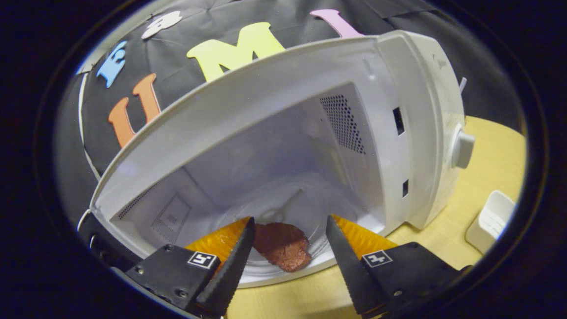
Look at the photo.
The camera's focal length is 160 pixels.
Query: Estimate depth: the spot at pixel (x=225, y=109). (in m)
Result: 0.070 m from the camera.
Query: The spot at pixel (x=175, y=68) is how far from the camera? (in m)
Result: Depth: 0.385 m.
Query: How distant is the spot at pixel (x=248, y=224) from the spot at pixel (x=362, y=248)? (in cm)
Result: About 10.0 cm, straight-line.
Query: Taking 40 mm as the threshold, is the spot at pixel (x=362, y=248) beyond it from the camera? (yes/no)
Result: Yes
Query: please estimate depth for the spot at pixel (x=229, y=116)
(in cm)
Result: 7.2 cm from the camera.
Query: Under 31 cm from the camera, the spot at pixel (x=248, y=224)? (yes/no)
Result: Yes
